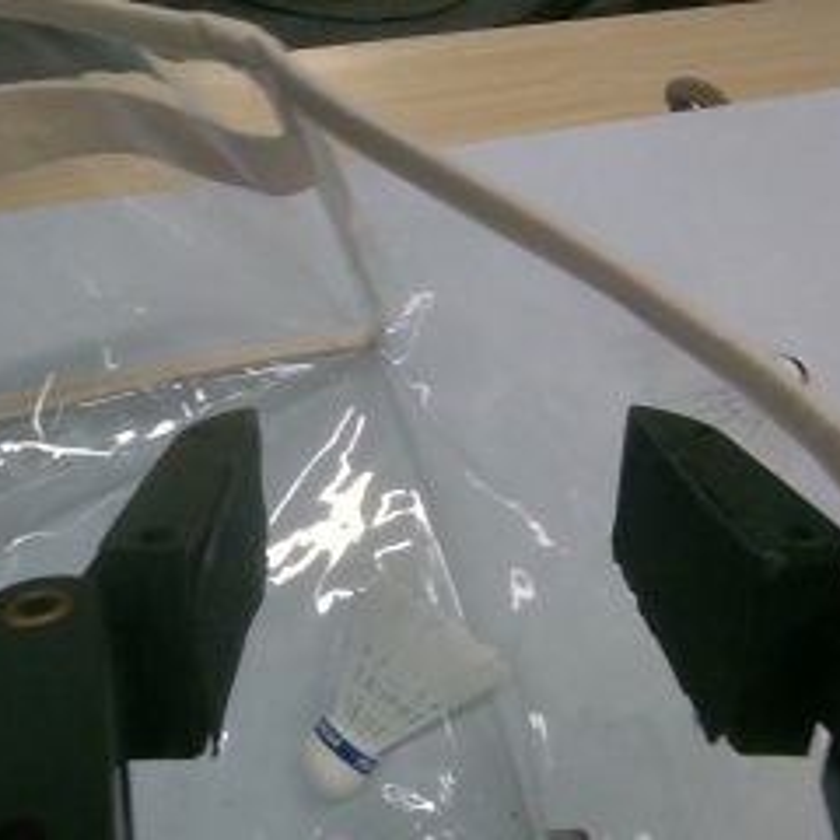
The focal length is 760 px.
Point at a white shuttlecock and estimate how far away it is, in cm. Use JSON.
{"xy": [421, 670], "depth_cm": 30.5}
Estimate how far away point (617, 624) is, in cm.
33.0
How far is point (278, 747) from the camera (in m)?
0.289
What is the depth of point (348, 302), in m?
0.368
